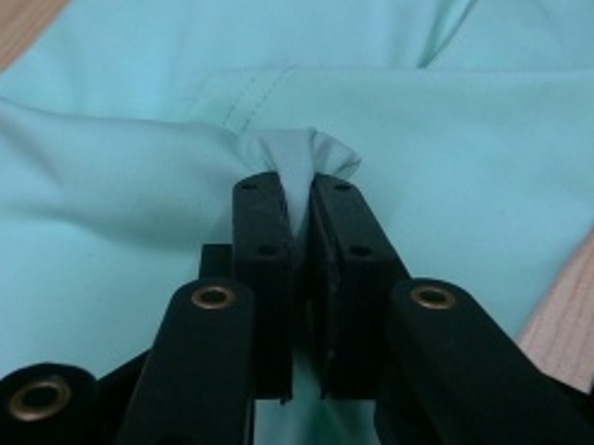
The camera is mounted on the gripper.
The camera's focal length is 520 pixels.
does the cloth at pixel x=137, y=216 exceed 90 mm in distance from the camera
Yes
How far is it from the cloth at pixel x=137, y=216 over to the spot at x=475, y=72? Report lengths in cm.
9.8
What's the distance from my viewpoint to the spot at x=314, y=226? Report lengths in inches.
4.0
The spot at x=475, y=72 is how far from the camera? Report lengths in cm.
14.5
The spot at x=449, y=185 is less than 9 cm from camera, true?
No
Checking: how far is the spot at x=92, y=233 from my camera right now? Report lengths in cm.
12.9
